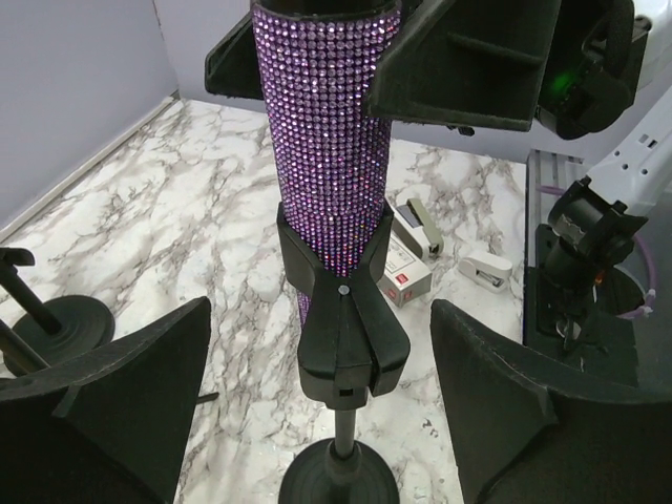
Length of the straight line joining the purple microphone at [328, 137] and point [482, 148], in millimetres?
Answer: 716mm
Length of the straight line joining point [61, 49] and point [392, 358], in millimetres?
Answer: 747mm
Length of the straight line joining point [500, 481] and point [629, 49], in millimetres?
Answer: 275mm
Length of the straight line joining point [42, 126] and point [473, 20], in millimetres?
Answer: 719mm
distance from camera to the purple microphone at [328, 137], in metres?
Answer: 0.134m
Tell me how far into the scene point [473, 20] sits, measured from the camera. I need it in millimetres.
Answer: 127mm
